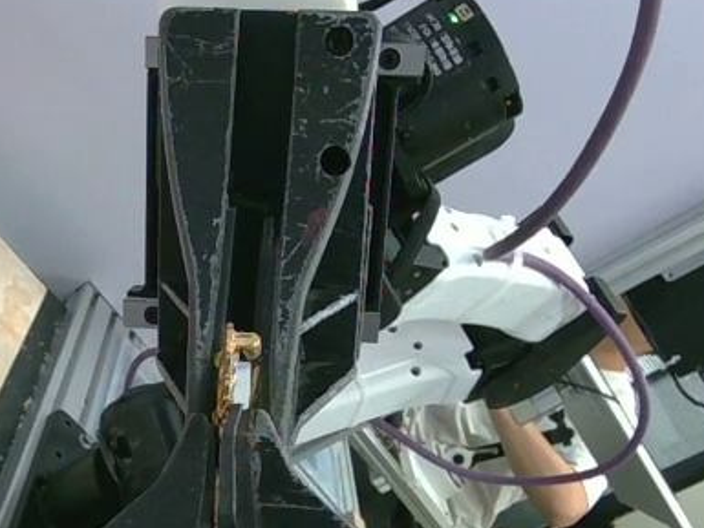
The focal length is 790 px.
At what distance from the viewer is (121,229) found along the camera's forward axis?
80.2 centimetres

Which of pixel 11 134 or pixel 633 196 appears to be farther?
pixel 633 196

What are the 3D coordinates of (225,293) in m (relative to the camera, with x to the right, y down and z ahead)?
(-0.030, 0.007, 0.182)

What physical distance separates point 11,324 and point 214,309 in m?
0.54

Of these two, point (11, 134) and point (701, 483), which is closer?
point (11, 134)

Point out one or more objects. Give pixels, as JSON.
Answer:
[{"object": "brooch", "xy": [233, 366]}]

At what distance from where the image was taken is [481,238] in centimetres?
45.9

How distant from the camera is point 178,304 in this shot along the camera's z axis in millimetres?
220

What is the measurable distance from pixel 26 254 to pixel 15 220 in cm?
4.0

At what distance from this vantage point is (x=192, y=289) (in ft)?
0.60

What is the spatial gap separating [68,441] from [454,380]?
308 mm

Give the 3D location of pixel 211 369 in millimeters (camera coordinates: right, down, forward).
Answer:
(-31, 23, 169)

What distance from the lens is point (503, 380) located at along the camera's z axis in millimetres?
563

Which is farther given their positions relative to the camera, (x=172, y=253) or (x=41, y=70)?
(x=41, y=70)

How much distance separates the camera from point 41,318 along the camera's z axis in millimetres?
703

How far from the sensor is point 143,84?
74.3cm

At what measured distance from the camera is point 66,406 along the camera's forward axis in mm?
647

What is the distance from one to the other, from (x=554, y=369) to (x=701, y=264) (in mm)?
481
